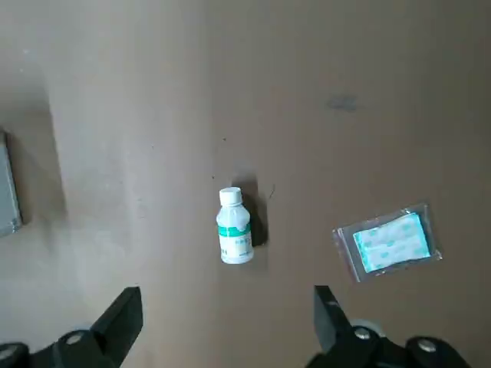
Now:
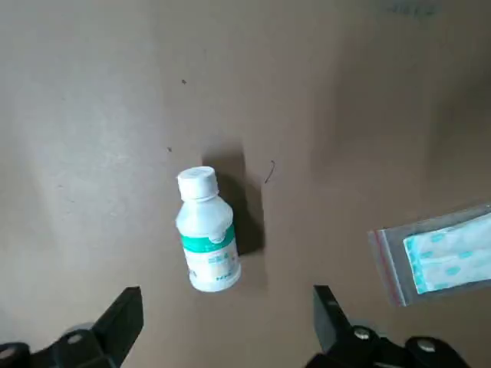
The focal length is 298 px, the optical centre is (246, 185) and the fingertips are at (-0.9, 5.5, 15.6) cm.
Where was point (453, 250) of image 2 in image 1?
[383, 240]
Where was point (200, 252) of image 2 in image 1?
[230, 236]
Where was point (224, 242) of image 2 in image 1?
[245, 231]
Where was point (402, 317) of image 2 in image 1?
[358, 291]
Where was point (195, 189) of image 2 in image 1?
[229, 198]
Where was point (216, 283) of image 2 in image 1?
[239, 258]
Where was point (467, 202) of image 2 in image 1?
[388, 209]
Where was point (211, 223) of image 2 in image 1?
[238, 218]
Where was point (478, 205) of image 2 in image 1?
[396, 210]
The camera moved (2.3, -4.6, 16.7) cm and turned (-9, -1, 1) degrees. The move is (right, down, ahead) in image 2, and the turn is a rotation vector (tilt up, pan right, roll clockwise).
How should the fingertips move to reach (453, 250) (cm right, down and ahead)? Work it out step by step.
Same point in image 1: (383, 240)
Lens distortion: small
Without the rotation = (383, 240) rotated by (9, 1, -1) degrees = (388, 190)
Disparity in x = 388 − 453 = -65 px
Pixels from centre = 388 − 246 = 142 px
Depth = (focal length × move right − pixels from centre × move ahead) / disparity = (298 × 2.3 − 142 × 16.7) / (-65) = (685.4 − 2371.4) / (-65) = -1686 / (-65) = 25.9 cm
Right of the camera ≈ 18.2 cm
Down from the camera ≈ 5.7 cm
Offset = (right, down, depth) − fingertips = (18.2, 5.7, 25.9) − (-0.9, 5.5, 15.6) = (19.1, 0.2, 10.3) cm
Would closing now pinch that exact spot? no
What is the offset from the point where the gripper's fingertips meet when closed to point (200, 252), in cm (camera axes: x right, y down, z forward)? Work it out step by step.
Same point in image 1: (230, 236)
Lens distortion: small
Without the rotation = (230, 236) rotated by (9, 1, -1) degrees = (236, 189)
Disparity in y = 189 − 252 = -63 px
Pixels from centre = 189 − 185 = 4 px
Depth = (focal length × move down − pixels from centre × move ahead) / disparity = (298 × (-4.6) − 4 × 16.7) / (-63) = (-1370.8 − 66.8) / (-63) = -1437.6 / (-63) = 22.8 cm
Right of the camera = (x − centre x) × depth / focal length = (200 − 246) × 22.8 / 298 = -3.5 cm
Down from the camera = (y − centre y) × depth / focal length = (252 − 185) × 22.8 / 298 = 5.1 cm
Offset = (right, down, depth) − fingertips = (-3.5, 5.1, 22.8) − (-0.9, 5.5, 15.6) = (-2.6, -0.4, 7.2) cm
Would closing now pinch that exact spot? no
